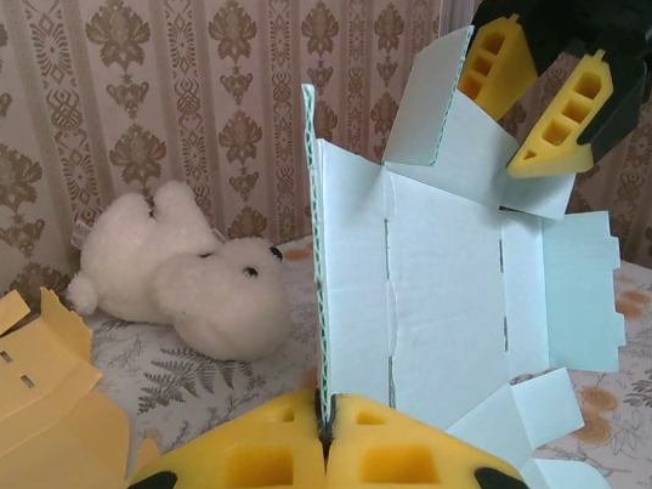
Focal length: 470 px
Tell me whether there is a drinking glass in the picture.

No, there isn't.

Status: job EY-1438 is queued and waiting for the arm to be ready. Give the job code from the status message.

EY-1438

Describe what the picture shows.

Yellow gripper fingers hold the edge of an unfolded pale cardboard box, with another yellow-fingered gripper at the upper right, a white plush toy lying on a patterned cloth, an orange-yellow piece of cardboard at the left, and patterned wallpaper behind.

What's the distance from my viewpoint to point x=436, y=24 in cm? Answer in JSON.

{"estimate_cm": 82.1}

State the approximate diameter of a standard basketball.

About 24 centimetres

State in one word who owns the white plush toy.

Unknown

